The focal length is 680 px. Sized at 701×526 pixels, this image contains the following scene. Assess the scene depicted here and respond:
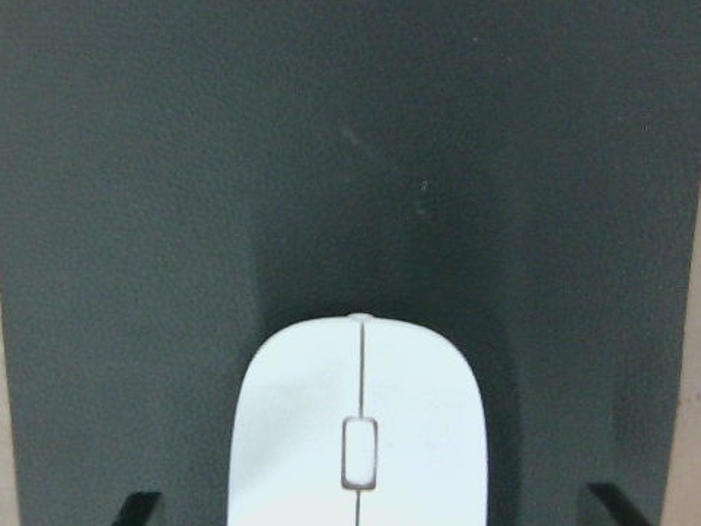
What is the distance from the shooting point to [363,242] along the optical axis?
0.159m

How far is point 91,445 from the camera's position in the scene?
16.8 centimetres

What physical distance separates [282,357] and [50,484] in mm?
75

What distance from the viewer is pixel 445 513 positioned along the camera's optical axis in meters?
0.149

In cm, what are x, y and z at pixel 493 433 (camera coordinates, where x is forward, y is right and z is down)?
(16.9, 3.5, 4.2)

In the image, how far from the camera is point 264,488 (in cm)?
14.8

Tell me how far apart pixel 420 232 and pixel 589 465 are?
0.238 feet

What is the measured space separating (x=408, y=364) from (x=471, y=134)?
54 mm

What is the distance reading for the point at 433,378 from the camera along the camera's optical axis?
0.149 meters

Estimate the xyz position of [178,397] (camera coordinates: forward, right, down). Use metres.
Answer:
(0.166, -0.043, 0.033)

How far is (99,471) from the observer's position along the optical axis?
0.170 meters

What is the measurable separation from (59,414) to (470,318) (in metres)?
0.104

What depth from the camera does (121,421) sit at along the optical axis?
0.167m

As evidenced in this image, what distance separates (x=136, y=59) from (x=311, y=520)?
0.110 m

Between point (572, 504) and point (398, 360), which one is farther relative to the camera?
point (572, 504)

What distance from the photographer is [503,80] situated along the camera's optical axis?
15.2 centimetres

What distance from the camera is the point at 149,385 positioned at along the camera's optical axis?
165 millimetres

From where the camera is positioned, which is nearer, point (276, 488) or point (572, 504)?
point (276, 488)

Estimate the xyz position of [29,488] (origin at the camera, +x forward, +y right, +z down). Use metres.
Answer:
(0.170, -0.082, 0.058)

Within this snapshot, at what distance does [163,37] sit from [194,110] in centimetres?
1.7
